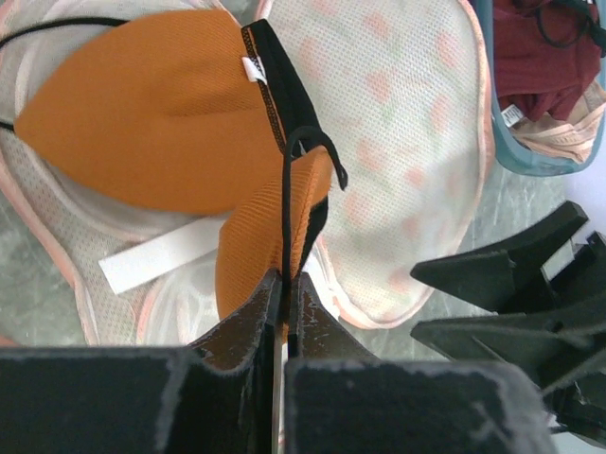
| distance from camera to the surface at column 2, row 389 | 3.2 centimetres. |
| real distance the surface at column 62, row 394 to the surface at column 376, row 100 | 30.7 centimetres. |
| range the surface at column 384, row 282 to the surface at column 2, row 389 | 34.2 centimetres. |
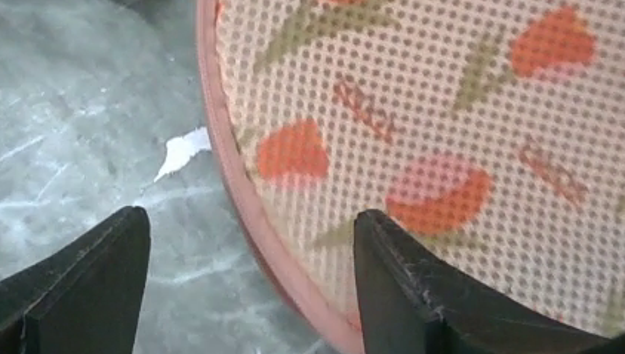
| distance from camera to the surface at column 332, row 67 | 17.2 centimetres. |
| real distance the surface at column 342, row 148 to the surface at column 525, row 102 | 5.2 centimetres. |
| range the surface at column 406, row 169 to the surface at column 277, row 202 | 3.8 centimetres. |
